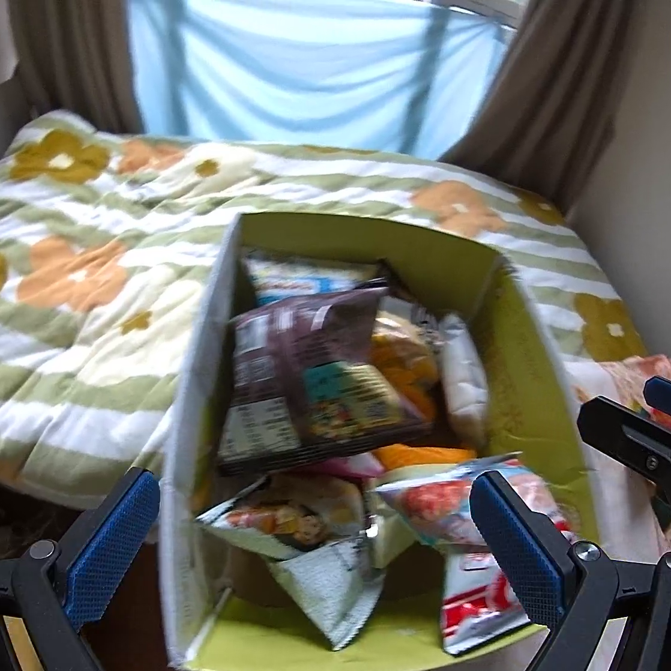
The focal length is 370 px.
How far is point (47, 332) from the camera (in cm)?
55.0
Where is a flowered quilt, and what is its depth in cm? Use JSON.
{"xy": [27, 359], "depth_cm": 51.5}
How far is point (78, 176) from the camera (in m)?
0.743
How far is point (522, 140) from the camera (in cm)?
104.2
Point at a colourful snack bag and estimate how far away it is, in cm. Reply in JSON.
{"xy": [311, 399], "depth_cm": 19.4}
